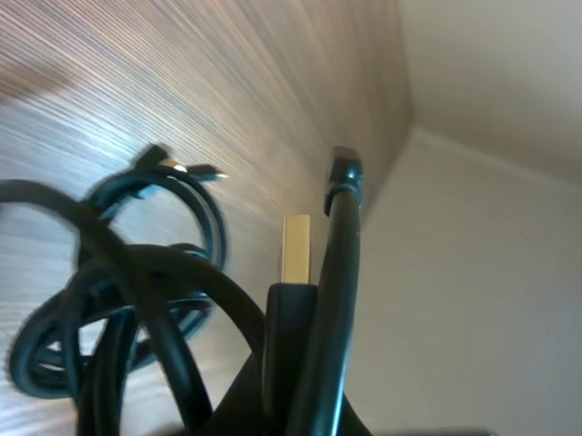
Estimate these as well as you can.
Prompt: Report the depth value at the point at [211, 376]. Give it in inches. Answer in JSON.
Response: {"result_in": 23.9}

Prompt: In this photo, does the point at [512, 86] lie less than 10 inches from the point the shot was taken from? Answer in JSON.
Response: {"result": false}

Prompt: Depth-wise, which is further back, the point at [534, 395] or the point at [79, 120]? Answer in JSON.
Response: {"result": "point at [534, 395]"}

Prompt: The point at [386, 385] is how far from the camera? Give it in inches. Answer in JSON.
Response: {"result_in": 35.0}

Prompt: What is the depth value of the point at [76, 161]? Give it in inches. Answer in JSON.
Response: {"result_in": 10.4}

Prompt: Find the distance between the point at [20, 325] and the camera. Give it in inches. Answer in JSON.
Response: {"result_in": 11.1}

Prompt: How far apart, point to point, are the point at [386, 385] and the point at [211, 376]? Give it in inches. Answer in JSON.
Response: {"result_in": 18.2}

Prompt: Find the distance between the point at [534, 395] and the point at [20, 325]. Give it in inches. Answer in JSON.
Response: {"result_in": 35.8}

